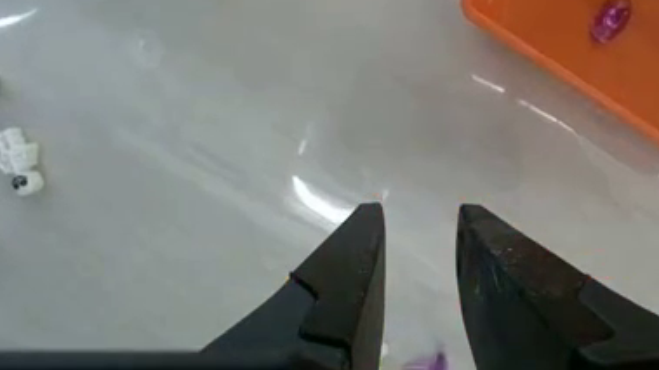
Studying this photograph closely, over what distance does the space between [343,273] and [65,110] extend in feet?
0.880

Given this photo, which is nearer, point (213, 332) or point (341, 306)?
point (341, 306)

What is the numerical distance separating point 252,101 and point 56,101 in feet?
0.339

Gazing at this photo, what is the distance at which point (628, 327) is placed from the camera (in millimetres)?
62

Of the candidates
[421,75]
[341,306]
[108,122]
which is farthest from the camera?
[108,122]

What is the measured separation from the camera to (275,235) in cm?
29.5

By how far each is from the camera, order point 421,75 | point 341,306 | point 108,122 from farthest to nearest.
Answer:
point 108,122, point 421,75, point 341,306

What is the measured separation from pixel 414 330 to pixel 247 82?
15.2 centimetres

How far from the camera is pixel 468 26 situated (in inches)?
10.58

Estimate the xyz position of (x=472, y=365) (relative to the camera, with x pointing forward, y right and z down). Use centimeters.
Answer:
(29.0, 7.3, 9.2)

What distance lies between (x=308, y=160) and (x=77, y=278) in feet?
0.453

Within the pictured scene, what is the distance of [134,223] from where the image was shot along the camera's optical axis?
30.4cm

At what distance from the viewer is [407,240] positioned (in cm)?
28.6

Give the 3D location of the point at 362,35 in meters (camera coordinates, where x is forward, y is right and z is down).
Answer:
(0.276, 0.017, -0.074)

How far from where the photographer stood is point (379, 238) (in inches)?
3.57

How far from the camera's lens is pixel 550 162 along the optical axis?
0.892 ft

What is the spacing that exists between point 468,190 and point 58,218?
0.213m

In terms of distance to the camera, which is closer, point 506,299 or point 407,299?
point 506,299

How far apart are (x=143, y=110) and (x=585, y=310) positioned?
267mm

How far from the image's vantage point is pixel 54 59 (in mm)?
299

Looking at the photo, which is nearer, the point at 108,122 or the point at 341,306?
the point at 341,306

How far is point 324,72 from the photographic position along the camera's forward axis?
0.922 feet

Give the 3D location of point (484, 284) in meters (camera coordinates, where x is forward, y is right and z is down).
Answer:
(0.088, 0.024, 0.015)
